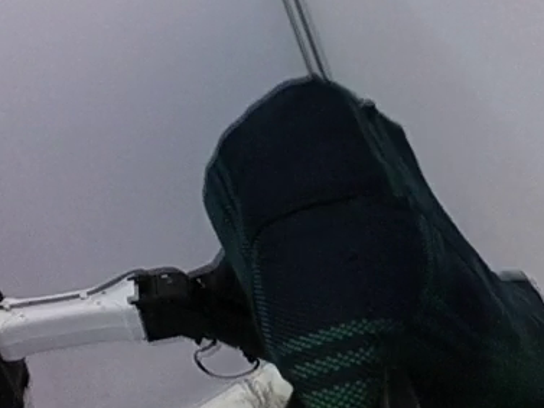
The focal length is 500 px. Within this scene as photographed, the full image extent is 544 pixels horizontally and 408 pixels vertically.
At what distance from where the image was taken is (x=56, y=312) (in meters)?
0.516

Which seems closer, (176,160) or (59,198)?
(59,198)

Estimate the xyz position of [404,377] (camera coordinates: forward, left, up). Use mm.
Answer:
(89, -24, -33)

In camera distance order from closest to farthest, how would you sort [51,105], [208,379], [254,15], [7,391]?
[7,391] < [51,105] < [254,15] < [208,379]

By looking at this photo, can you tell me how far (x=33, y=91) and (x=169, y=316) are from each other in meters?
0.423

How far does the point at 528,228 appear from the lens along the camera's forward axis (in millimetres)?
591

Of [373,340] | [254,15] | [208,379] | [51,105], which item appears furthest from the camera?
[208,379]

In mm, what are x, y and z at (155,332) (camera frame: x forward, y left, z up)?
(535, 131, -144)

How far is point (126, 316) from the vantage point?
523mm

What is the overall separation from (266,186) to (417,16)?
1.827ft

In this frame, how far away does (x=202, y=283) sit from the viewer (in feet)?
1.843

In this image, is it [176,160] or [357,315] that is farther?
[176,160]

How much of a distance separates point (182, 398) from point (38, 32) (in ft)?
2.262

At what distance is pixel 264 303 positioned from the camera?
0.313 ft

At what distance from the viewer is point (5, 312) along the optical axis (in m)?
0.517

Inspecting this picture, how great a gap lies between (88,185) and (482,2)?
63.2 cm

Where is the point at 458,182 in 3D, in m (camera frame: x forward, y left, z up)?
(0.686, -0.269, 0.028)

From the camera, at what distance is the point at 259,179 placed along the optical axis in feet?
0.343

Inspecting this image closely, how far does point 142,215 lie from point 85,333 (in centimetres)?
32.1

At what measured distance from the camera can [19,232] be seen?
29.18 inches

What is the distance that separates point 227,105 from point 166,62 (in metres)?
0.130

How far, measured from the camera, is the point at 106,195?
78.6 centimetres

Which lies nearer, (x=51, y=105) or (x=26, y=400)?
(x=26, y=400)
